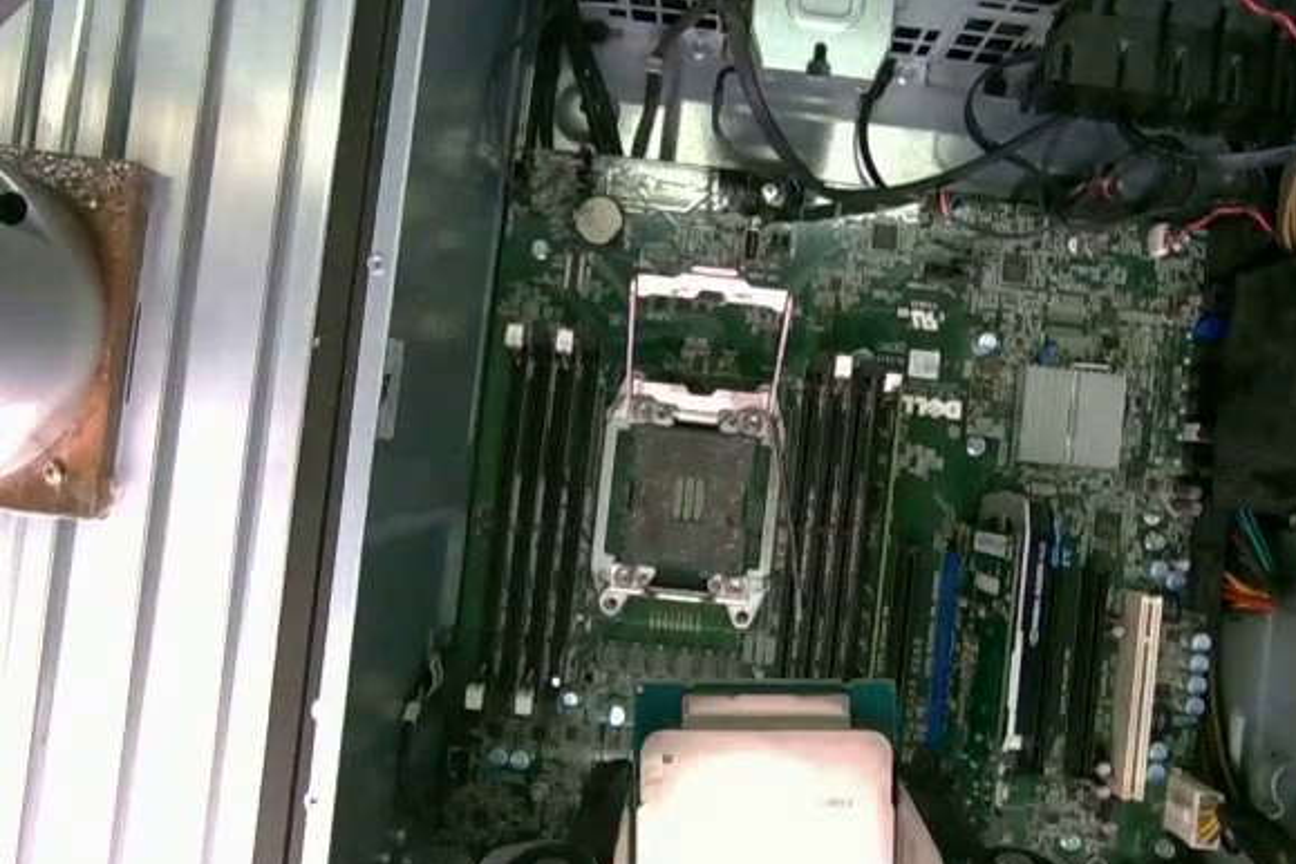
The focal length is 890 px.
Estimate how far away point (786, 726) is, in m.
0.15
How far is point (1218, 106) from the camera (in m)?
0.32
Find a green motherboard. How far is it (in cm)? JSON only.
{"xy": [878, 444], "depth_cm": 37.5}
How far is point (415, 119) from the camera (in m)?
0.23
